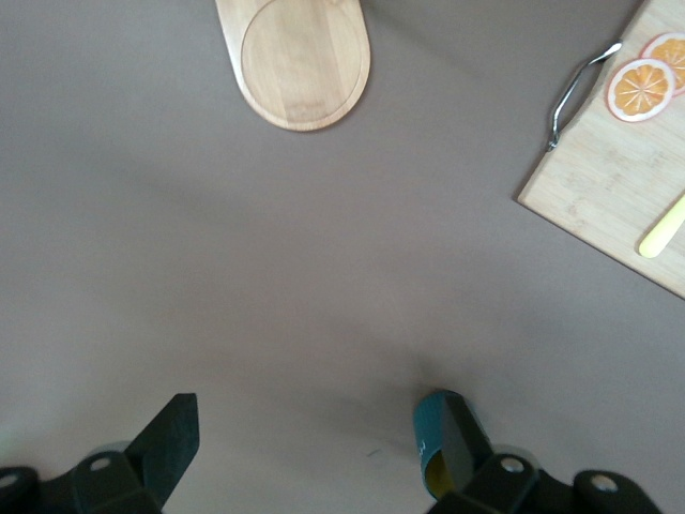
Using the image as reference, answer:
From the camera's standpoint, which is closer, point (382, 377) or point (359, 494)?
point (382, 377)

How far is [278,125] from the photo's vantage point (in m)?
0.43

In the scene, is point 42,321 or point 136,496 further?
point 42,321

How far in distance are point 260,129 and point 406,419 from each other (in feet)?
1.25

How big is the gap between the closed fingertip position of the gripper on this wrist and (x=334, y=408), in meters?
0.37

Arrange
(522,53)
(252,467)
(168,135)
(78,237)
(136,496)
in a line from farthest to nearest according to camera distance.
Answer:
(252,467) → (78,237) → (168,135) → (522,53) → (136,496)

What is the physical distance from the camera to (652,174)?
0.42 meters

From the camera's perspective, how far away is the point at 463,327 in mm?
482

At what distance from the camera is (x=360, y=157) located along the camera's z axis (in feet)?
1.45

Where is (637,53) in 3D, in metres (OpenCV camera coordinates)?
(0.278, -0.199, 0.392)

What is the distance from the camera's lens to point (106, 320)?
1.618ft

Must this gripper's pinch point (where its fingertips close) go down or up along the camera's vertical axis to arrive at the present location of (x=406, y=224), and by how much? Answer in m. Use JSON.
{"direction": "up", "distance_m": 0.103}

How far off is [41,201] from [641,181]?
2.125ft

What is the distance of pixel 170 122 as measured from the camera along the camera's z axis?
43.7 cm

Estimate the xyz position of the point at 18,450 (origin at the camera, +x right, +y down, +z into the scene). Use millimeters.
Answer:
(-429, 247, 540)

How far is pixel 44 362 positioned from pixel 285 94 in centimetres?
43.8

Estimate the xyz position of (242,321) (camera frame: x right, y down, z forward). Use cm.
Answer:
(-12.2, 7.1, 48.8)

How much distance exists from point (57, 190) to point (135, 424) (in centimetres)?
30.1

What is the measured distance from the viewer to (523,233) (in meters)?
0.45

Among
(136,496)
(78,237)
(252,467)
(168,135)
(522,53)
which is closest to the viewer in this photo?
(136,496)

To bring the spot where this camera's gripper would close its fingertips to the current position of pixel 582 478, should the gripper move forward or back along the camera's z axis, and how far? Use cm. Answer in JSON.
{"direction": "back", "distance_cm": 6.6}

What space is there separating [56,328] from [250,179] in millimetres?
304

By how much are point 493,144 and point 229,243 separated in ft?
1.00

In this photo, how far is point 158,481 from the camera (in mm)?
123

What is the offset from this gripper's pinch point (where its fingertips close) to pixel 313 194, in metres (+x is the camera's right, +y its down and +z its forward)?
(-0.025, -0.135, 0.287)

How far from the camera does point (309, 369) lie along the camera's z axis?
0.50m

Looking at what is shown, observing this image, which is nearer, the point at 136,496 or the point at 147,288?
the point at 136,496
